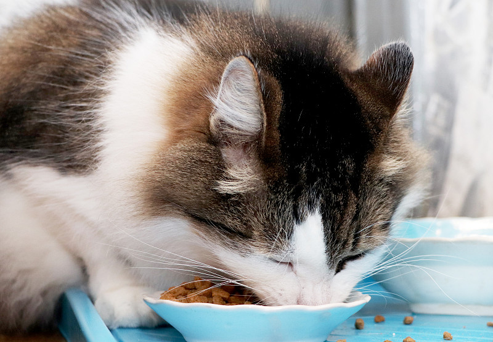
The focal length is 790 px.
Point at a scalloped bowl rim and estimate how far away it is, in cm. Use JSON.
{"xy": [265, 308], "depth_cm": 43.0}
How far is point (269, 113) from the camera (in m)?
0.442
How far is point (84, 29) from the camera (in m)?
0.563
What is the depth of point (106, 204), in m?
0.512
